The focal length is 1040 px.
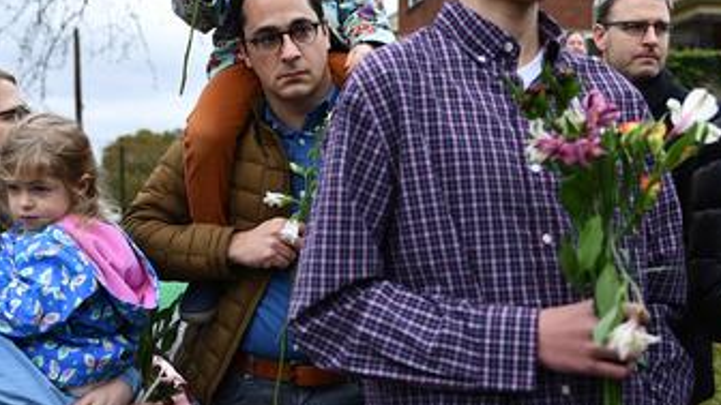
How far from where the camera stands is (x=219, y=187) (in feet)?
9.89

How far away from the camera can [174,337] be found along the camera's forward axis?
10.4 feet

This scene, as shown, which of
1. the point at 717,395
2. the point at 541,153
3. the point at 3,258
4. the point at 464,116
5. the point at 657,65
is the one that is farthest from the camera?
the point at 717,395

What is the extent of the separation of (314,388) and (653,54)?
235 centimetres

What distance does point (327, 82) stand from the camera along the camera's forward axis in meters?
3.04

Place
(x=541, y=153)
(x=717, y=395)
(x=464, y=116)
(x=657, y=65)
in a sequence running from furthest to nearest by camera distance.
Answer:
(x=717, y=395) > (x=657, y=65) > (x=464, y=116) > (x=541, y=153)

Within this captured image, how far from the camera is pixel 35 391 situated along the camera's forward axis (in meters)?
2.58

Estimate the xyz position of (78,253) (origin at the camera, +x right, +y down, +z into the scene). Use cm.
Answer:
(-70, 13, 263)

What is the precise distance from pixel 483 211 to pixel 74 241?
1236 millimetres

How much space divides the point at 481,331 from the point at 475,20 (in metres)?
0.63

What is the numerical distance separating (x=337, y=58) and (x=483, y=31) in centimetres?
119

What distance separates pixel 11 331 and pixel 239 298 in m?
0.62

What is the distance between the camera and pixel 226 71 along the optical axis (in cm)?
312

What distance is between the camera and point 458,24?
207 cm

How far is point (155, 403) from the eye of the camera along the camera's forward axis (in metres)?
3.04

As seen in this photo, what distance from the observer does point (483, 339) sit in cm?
180

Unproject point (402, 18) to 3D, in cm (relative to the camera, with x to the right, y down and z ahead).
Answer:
(156, -685, 3835)

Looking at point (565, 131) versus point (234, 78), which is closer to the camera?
point (565, 131)

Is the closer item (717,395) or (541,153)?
(541,153)

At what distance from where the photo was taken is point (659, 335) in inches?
80.0

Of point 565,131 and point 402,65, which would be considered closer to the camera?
point 565,131

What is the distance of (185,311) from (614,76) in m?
1.45

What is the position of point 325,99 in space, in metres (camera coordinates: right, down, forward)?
(-0.10, -0.30, 3.04)
